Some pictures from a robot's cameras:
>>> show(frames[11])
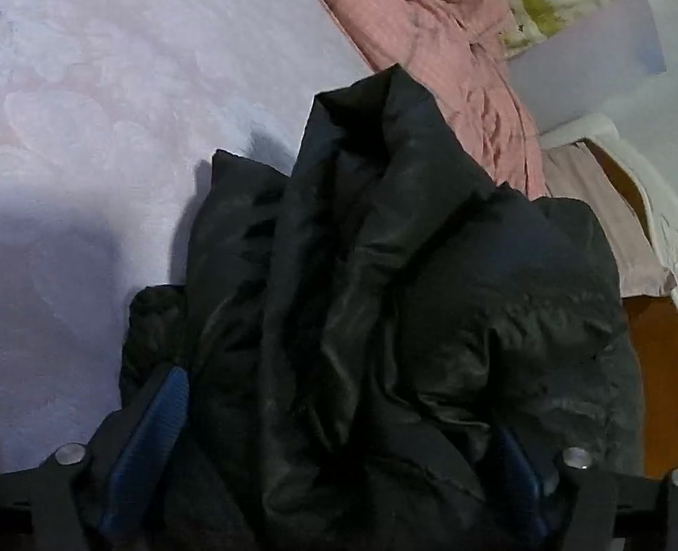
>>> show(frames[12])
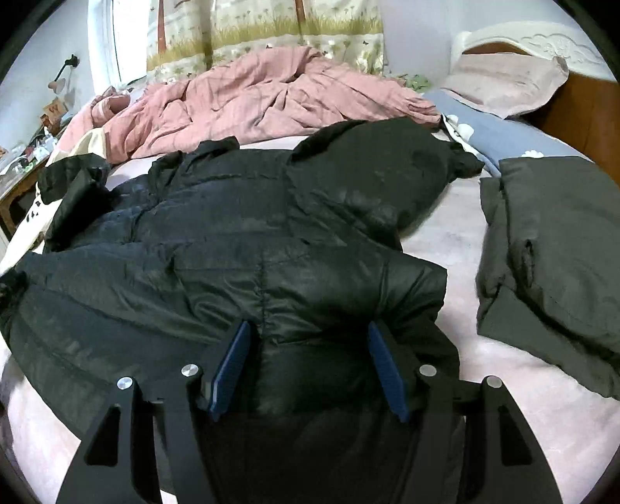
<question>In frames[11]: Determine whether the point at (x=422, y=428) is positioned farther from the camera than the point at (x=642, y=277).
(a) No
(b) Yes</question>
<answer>(a)</answer>
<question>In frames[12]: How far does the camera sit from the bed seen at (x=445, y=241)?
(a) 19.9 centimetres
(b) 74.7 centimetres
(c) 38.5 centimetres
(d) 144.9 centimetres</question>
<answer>(a)</answer>
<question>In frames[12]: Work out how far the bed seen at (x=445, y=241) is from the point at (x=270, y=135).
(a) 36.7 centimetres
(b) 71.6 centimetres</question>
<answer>(a)</answer>
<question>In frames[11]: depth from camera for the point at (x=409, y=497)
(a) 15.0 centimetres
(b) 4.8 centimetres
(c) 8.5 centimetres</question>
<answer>(c)</answer>
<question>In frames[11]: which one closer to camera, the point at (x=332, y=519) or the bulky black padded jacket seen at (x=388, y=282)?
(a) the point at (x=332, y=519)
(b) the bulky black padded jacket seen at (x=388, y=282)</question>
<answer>(a)</answer>
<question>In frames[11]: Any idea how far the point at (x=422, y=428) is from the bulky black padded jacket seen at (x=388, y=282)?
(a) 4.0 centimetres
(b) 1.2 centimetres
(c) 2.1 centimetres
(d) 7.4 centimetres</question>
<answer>(a)</answer>
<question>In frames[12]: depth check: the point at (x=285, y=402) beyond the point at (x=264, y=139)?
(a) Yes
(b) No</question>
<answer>(b)</answer>
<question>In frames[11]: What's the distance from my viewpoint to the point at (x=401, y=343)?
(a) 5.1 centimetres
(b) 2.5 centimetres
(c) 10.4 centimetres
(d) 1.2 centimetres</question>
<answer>(c)</answer>
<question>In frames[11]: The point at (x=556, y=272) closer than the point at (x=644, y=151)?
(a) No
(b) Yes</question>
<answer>(b)</answer>
